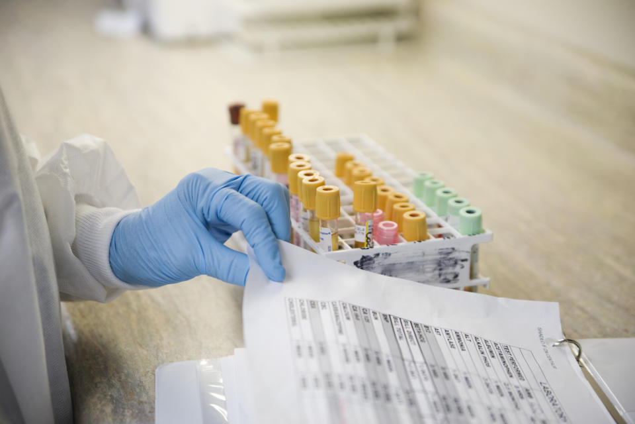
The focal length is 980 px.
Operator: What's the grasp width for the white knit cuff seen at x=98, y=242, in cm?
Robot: 6.4cm
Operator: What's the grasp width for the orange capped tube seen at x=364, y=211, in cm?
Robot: 1.6cm
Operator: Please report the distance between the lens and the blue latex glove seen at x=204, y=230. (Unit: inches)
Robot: 28.1in
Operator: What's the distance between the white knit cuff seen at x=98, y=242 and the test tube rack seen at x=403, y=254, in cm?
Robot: 23.3cm
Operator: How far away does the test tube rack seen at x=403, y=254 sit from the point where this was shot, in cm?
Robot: 75.8cm
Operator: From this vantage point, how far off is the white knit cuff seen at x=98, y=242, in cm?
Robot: 73.8cm
